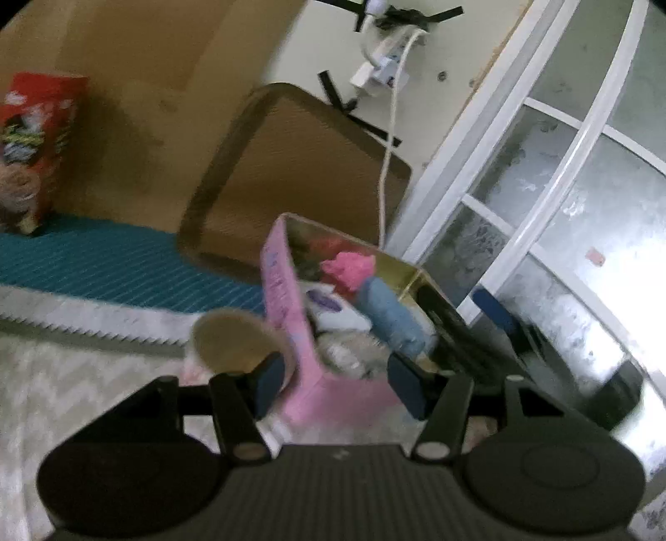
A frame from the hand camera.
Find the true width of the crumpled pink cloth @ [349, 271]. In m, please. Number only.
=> 0.066
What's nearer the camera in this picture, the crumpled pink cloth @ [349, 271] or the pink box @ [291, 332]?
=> pink box
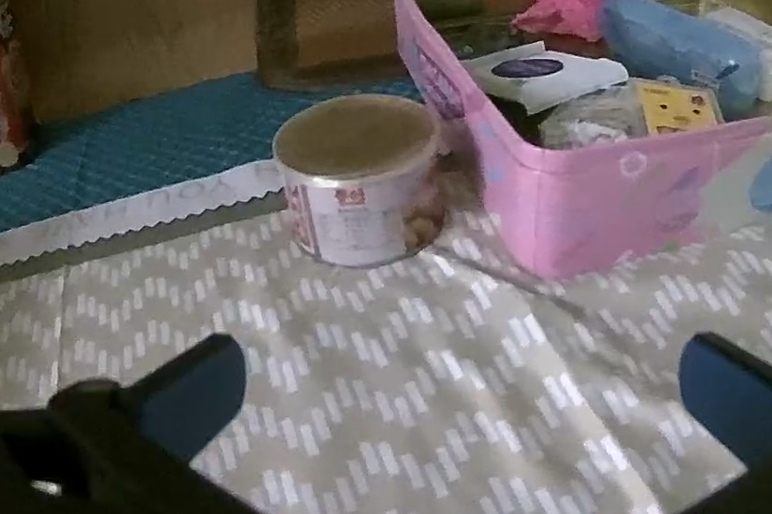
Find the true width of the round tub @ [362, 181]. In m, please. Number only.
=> 0.076
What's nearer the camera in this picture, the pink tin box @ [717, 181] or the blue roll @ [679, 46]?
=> pink tin box
